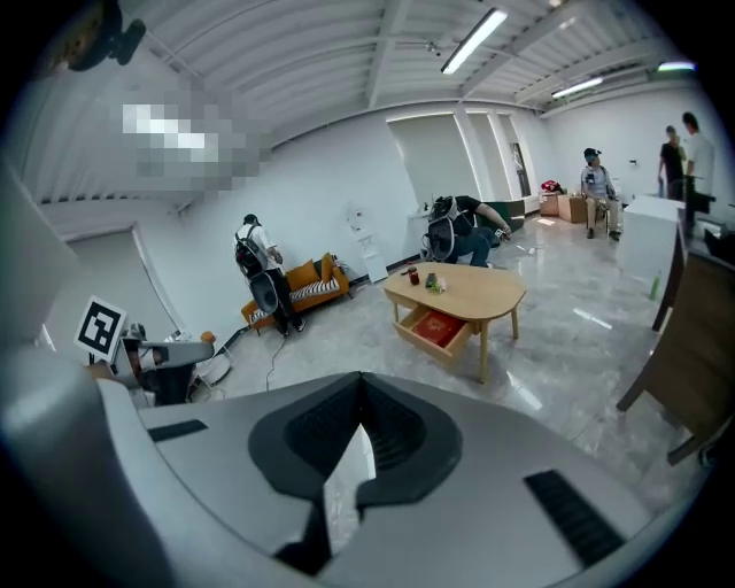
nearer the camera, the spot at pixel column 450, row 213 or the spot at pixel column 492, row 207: The spot at pixel column 450, row 213
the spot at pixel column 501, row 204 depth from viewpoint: 7.5 feet
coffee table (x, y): column 481, row 294
